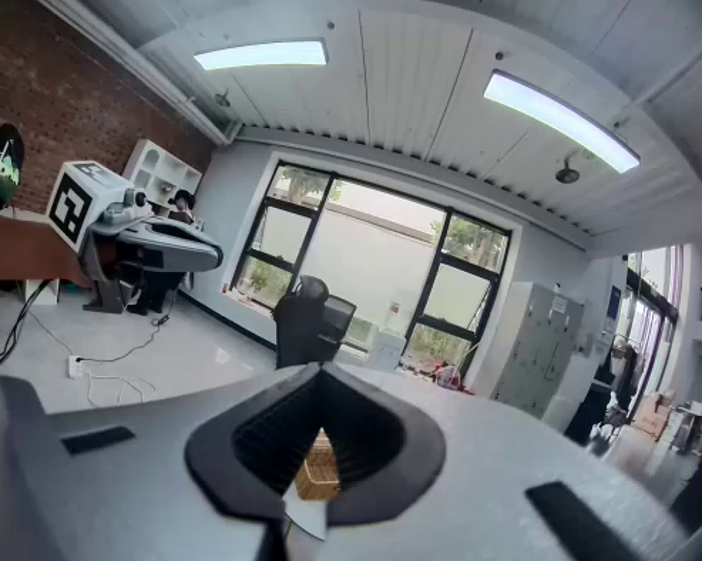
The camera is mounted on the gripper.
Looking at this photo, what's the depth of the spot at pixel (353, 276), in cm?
~293.9 centimetres
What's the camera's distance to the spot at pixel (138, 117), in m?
~1.416 metres
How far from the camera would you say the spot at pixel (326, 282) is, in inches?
~116.8 inches
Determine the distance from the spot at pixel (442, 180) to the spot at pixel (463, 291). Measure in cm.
~146.7 centimetres
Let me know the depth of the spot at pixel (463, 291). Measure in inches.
~110.9 inches
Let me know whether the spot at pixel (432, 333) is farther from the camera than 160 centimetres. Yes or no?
yes
